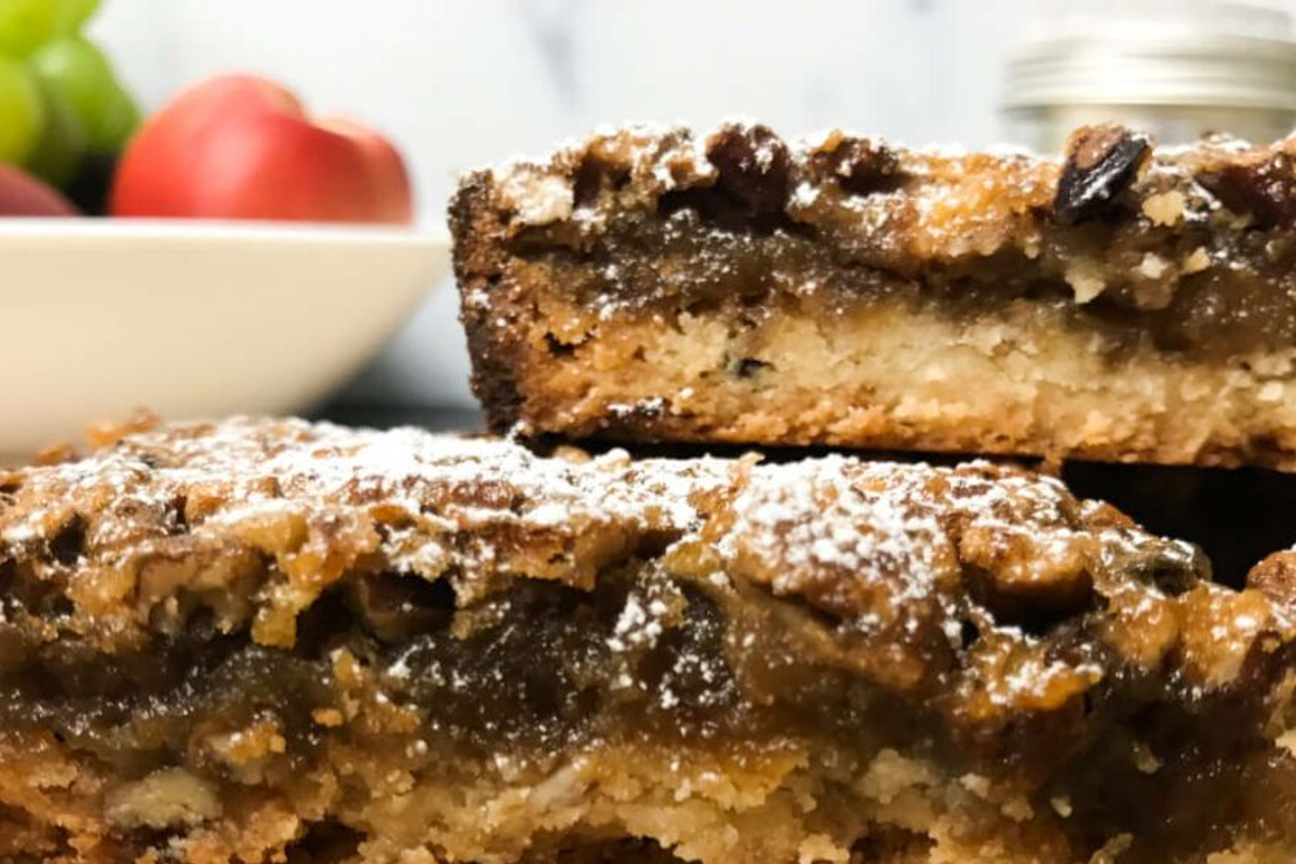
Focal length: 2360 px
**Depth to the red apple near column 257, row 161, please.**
Close to 51.3cm.

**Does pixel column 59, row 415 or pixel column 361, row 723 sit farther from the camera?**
It would be pixel column 59, row 415.

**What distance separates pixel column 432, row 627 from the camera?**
It's about 32.0cm away.

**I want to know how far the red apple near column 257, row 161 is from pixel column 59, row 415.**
I get 7.0cm.

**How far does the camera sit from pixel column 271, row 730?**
The depth is 31.9cm.

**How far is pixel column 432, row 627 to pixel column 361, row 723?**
About 1.6cm, straight-line.

